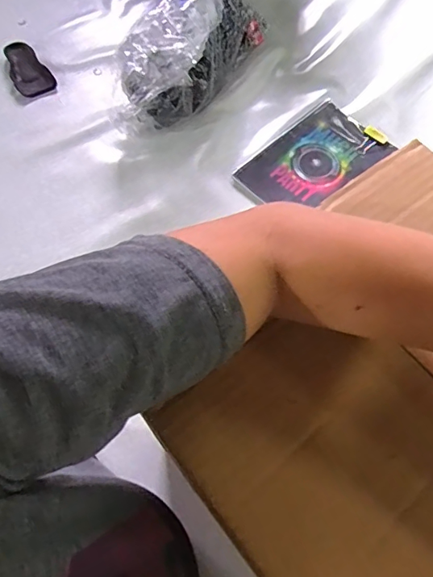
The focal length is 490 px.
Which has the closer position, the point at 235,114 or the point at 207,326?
the point at 207,326

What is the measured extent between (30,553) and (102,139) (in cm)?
63.2

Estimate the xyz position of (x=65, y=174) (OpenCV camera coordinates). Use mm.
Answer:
(-222, -169, 719)

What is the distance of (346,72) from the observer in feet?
2.603

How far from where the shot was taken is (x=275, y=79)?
0.786m

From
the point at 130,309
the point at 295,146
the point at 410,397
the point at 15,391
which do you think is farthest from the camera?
the point at 295,146

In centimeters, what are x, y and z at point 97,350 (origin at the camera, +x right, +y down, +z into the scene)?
(-4.6, 2.4, 19.3)

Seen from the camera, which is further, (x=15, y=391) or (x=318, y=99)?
(x=318, y=99)

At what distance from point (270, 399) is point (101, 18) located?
0.864 metres

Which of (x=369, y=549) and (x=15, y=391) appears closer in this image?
(x=15, y=391)

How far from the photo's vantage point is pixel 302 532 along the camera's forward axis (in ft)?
0.841

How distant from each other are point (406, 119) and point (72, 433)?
74.5 centimetres

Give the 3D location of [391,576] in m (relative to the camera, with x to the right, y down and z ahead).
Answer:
(0.085, 0.139, 0.244)

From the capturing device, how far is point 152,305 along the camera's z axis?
206 mm

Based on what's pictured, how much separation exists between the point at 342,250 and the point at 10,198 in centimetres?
61.7

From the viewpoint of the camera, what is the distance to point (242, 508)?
26.3 cm

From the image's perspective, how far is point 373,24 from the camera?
0.840 metres

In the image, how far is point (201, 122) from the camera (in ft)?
2.443

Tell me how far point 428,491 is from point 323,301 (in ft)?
0.378

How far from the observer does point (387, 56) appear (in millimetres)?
802

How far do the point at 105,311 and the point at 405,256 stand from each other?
5.69 inches

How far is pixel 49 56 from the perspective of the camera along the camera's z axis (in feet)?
2.663

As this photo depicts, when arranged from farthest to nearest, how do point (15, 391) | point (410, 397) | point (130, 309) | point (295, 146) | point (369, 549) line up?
point (295, 146) > point (410, 397) > point (369, 549) > point (130, 309) > point (15, 391)
